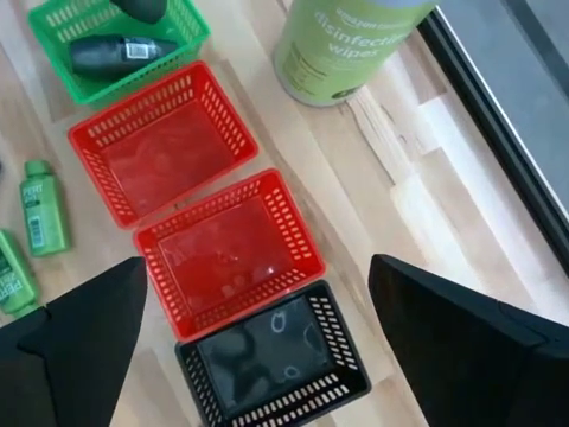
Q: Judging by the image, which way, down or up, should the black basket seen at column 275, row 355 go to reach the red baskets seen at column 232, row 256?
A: up
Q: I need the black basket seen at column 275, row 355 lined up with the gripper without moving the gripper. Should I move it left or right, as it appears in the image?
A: left
